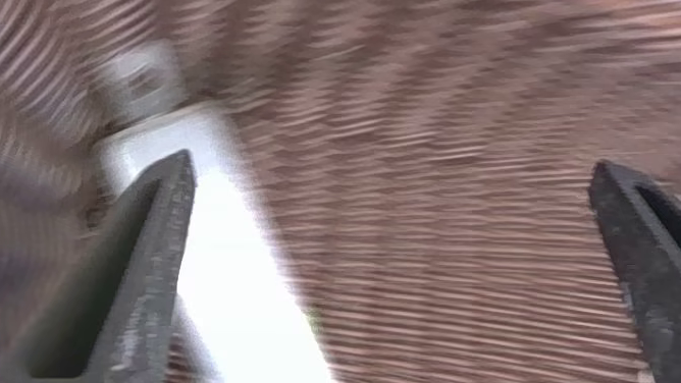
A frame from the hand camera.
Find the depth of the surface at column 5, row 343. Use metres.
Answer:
0.183 m
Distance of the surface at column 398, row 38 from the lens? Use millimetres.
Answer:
199 mm
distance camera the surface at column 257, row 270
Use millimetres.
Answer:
218 mm
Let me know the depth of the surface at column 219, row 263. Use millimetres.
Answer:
212 mm
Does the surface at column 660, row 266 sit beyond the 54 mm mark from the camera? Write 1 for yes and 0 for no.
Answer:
1
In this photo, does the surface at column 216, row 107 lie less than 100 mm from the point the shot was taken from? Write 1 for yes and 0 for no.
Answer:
0
